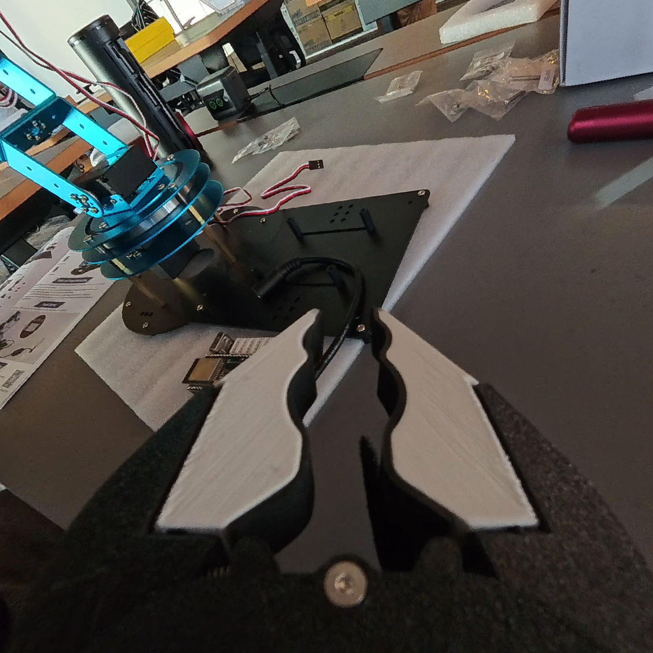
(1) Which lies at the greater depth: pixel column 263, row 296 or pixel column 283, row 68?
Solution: pixel column 283, row 68
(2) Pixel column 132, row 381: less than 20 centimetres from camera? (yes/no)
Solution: no
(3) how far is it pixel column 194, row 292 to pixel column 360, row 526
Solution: around 23.2 centimetres
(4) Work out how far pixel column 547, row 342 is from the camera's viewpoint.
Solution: around 16.2 centimetres
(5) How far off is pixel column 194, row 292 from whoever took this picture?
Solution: around 31.2 centimetres
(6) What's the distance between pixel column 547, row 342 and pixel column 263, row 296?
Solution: around 17.4 centimetres
